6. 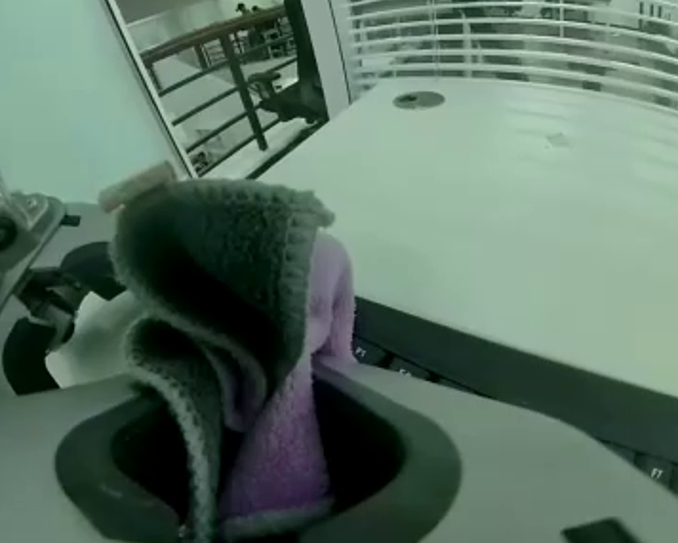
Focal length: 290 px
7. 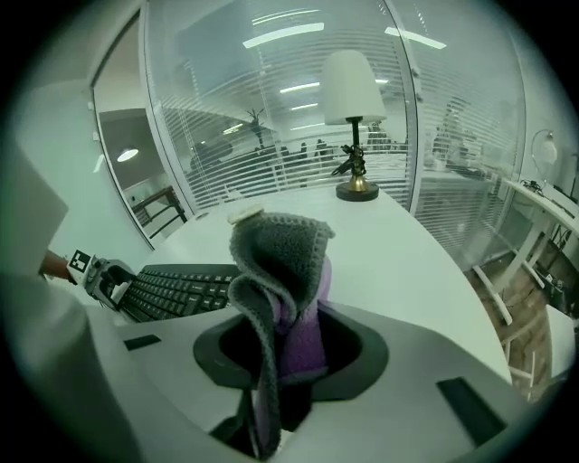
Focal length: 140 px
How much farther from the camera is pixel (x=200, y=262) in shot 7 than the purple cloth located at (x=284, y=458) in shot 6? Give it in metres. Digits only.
0.185

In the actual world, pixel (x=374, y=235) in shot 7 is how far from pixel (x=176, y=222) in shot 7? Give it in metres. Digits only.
2.685

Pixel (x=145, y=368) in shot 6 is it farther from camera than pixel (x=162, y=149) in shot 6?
No.

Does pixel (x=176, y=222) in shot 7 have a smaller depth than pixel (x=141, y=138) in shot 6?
No.

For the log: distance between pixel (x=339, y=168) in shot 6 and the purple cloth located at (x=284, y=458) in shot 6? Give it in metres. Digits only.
0.238

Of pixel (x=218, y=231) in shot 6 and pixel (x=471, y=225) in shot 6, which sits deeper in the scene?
pixel (x=471, y=225) in shot 6

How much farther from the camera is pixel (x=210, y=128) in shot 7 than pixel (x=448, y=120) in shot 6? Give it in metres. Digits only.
0.146

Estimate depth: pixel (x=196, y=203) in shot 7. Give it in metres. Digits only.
0.644

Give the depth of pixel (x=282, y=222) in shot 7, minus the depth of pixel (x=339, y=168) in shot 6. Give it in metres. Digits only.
-0.200

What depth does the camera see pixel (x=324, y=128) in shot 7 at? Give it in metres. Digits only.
0.404

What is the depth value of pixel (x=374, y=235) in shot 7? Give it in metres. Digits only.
0.222

